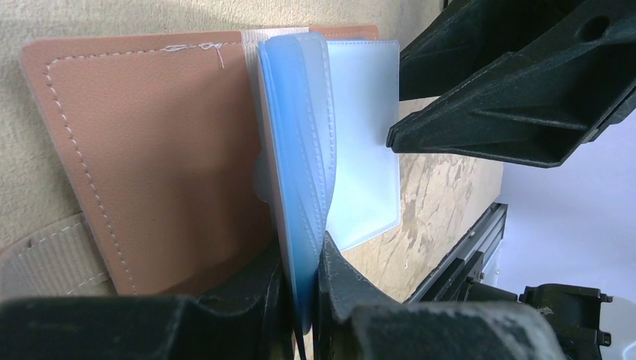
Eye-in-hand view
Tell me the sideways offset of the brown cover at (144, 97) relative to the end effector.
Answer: 4.3cm to the left
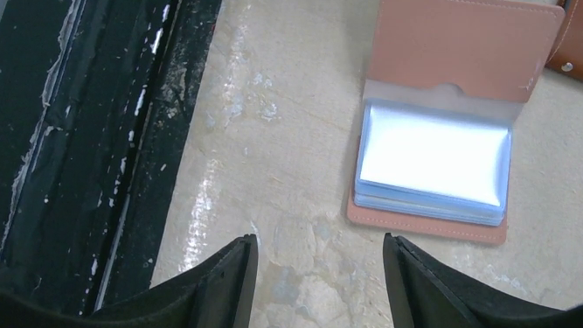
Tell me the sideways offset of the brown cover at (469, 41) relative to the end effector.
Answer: 9.0cm to the right
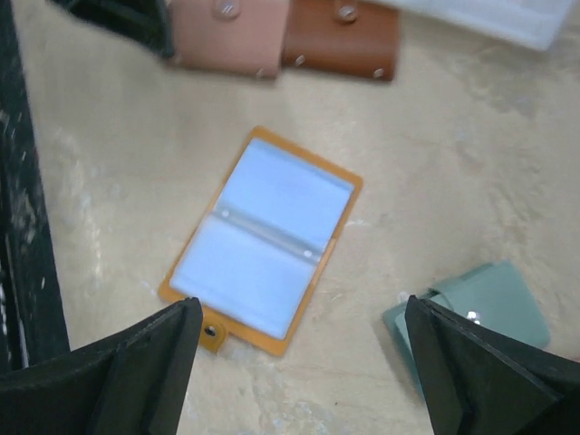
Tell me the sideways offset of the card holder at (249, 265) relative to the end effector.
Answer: 4.1cm to the left
